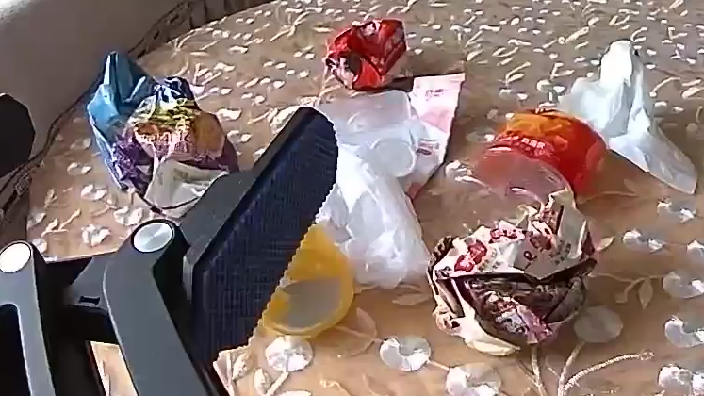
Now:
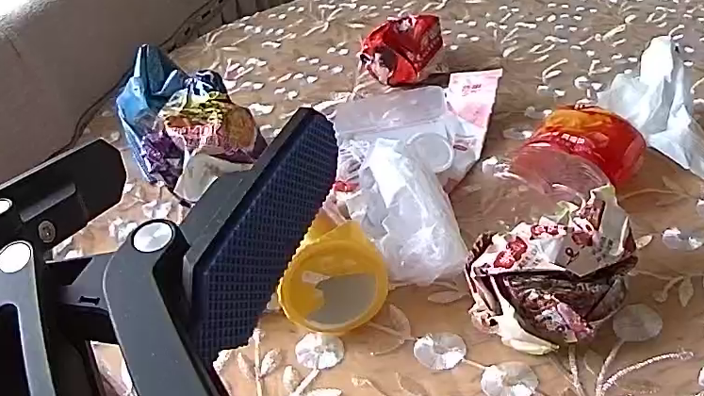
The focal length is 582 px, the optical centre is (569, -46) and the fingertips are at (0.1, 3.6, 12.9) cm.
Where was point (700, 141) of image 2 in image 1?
[660, 144]
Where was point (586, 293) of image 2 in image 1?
[546, 296]
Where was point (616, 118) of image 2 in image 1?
[576, 122]
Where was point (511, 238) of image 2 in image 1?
[471, 241]
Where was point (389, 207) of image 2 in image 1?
[352, 211]
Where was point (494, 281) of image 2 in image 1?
[455, 284]
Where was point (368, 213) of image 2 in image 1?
[332, 218]
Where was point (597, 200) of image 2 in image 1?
[555, 203]
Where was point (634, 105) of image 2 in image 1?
[594, 108]
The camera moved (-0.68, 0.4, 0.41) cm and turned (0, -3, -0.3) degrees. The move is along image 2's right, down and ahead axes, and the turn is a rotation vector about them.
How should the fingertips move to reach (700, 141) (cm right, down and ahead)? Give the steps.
Same point in image 1: (660, 144)
Lens distortion: too large to triangulate
Estimated depth ≈ 35.3 cm
Right of the camera ≈ 8.4 cm
Down from the camera ≈ 12.0 cm
Offset = (right, down, depth) − fingertips = (8.4, 12.0, 35.3) − (0.1, 3.6, 12.9) = (8.3, 8.4, 22.4) cm
Would the fingertips close on that exact spot? no
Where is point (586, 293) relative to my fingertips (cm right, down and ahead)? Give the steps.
Same point in image 1: (546, 296)
Lens distortion: too large to triangulate
Estimated depth ≈ 21.8 cm
Right of the camera ≈ 0.7 cm
Down from the camera ≈ 14.5 cm
Offset = (right, down, depth) − fingertips = (0.7, 14.5, 21.8) − (0.1, 3.6, 12.9) = (0.6, 10.9, 8.9) cm
Would the fingertips close on that exact spot? no
